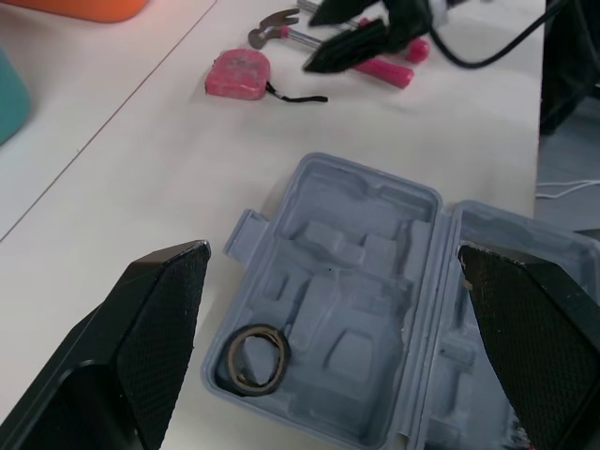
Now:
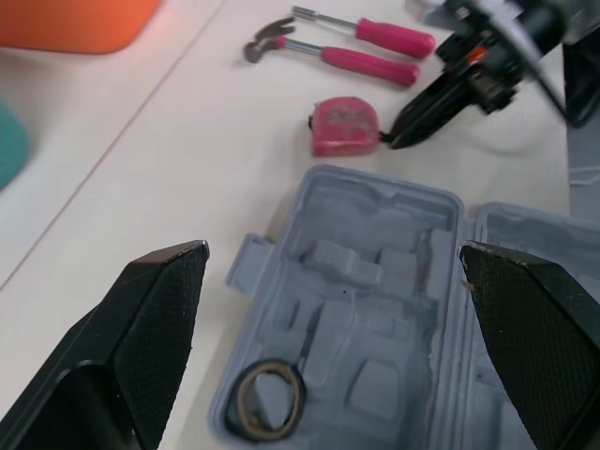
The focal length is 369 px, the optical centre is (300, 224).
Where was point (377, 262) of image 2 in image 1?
[361, 245]
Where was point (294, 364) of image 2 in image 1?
[281, 330]
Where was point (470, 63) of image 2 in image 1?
moved
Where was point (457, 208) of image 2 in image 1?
[437, 203]
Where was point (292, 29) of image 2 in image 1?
[297, 20]
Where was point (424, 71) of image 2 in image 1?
[417, 75]
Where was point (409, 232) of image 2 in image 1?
[391, 221]
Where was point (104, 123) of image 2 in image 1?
[106, 92]
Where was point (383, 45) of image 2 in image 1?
hidden
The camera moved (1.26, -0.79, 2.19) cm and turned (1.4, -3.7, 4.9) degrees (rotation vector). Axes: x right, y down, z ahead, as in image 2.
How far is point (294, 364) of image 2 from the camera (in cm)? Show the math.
Match in image 1: (281, 330)
Lens distortion: small
Without the rotation = (281, 330) rotated by (-1.4, 3.7, -4.9) degrees = (314, 340)
Shift in y = 340 − 364 = -24 px
Pixels from centre = 340 − 224 = 116 px
Depth = (focal length × move down − pixels from centre × move ahead) ÷ shift = (369 × (-0.79) − 116 × 2.19) ÷ (-24) = (-291.51 − 254.04) ÷ (-24) = -545.55 ÷ (-24) = 22.7 cm
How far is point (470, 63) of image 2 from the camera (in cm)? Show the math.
Match in image 1: it moved, so can't triangulate
Depth by eye ≈ 25.2 cm
